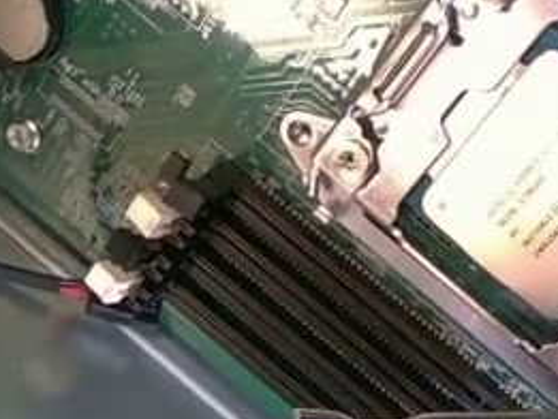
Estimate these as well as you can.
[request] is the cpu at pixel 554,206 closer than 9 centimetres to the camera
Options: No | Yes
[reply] No
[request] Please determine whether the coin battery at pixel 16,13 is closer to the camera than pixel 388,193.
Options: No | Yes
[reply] No
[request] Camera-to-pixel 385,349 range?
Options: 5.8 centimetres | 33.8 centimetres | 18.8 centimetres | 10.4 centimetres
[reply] 18.8 centimetres
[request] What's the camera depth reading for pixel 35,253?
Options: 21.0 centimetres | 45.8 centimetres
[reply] 21.0 centimetres
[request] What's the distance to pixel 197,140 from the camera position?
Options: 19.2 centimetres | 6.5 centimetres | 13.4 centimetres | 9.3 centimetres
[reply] 19.2 centimetres
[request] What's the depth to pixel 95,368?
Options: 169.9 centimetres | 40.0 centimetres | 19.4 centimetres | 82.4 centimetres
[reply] 19.4 centimetres
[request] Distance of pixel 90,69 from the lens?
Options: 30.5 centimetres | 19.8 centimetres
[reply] 19.8 centimetres
